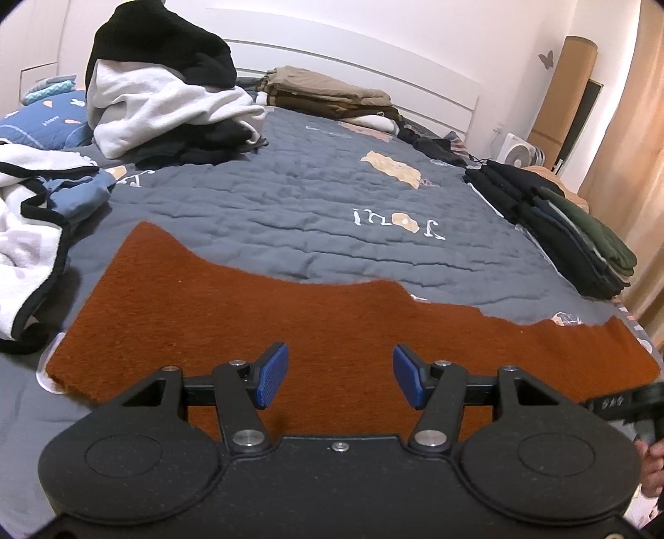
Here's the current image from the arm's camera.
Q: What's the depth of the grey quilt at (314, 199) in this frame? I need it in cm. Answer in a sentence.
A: The grey quilt at (314, 199) sits 54.3 centimetres from the camera.
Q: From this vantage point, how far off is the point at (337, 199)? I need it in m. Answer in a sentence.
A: Seen from the camera, the point at (337, 199) lies at a depth of 0.574 metres.
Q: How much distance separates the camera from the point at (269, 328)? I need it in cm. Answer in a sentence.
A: The z-distance from the camera to the point at (269, 328) is 25.9 centimetres.
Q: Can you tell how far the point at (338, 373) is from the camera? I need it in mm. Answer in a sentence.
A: In this image, the depth of the point at (338, 373) is roughly 245 millimetres.
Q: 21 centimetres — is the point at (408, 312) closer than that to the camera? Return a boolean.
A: false
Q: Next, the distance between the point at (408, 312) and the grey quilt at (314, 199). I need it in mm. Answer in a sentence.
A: From the point at (408, 312) to the grey quilt at (314, 199) it is 299 millimetres.
